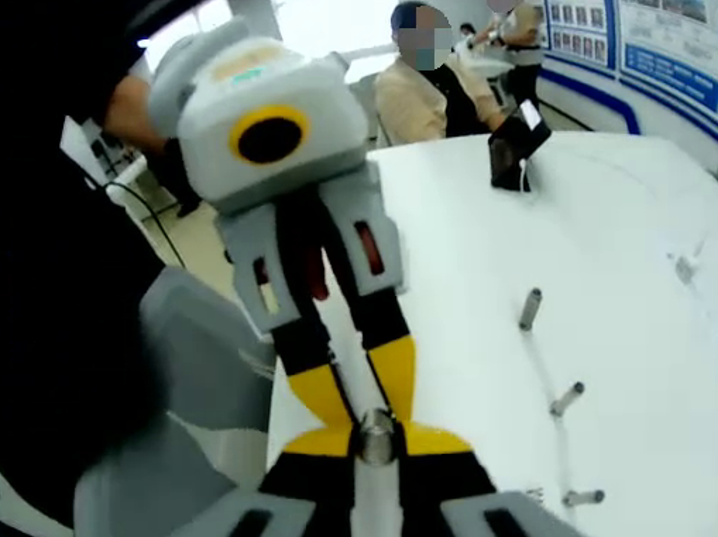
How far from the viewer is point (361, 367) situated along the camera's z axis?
0.976 ft

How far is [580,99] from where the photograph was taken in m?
2.000

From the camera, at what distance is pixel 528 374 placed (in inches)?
9.51

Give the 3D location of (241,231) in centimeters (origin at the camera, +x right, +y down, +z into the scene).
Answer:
(-5.5, -1.8, 13.1)

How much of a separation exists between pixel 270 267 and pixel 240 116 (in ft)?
0.226

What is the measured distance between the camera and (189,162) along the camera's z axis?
0.092m

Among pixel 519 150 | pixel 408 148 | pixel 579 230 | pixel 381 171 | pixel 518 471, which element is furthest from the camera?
pixel 408 148

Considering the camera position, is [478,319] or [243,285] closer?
[243,285]

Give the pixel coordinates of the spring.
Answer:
(374, 436)

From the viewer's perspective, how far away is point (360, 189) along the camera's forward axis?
133mm

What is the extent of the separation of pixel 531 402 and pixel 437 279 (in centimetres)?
18.4

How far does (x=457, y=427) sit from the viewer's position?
0.747 ft

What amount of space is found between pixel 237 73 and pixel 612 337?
1.248ft

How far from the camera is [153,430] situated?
210 mm

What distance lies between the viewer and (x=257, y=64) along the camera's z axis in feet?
0.250

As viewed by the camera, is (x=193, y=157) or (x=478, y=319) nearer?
(x=193, y=157)

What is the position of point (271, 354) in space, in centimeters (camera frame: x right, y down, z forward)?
(-11.0, 10.6, 34.7)

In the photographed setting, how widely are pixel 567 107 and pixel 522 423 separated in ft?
11.490
